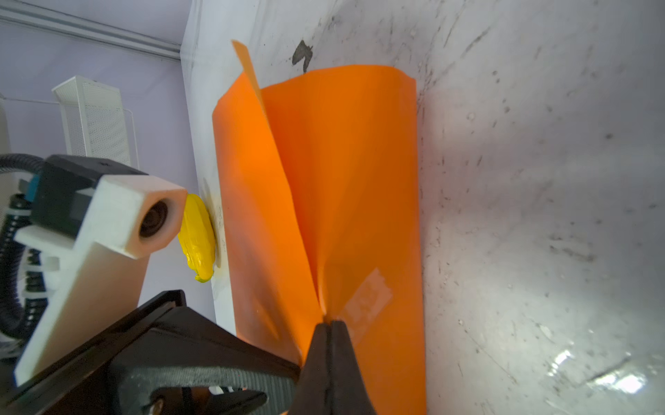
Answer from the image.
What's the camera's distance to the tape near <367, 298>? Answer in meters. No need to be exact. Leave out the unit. 0.11
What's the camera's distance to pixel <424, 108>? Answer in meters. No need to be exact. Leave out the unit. 0.13
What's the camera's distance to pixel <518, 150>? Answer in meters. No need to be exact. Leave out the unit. 0.10
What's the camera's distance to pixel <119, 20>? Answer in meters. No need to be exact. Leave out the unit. 0.53
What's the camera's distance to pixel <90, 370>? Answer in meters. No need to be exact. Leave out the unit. 0.09
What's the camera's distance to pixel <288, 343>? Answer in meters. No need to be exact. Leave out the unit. 0.12
